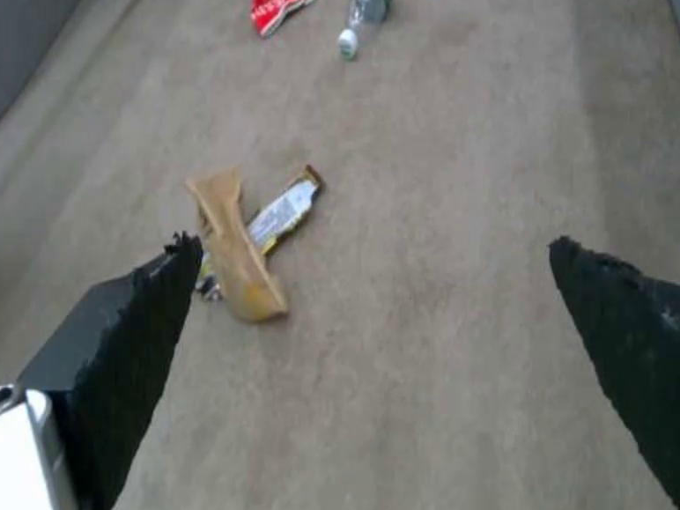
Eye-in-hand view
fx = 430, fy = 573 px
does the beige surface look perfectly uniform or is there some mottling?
It's mottled, with faint darker patches.
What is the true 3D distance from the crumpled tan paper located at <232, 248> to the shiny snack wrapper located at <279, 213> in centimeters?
9.0
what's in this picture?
Two dark gripper fingers reach over a beige surface where a crumpled tan wrapper lies across another wrapper, with a red and white packet and a clear bottle near the top edge.
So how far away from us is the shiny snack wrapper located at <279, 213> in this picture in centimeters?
55.1
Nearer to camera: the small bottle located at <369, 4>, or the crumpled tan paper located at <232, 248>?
crumpled tan paper
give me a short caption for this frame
Gripper over a beige surface with scattered litter.
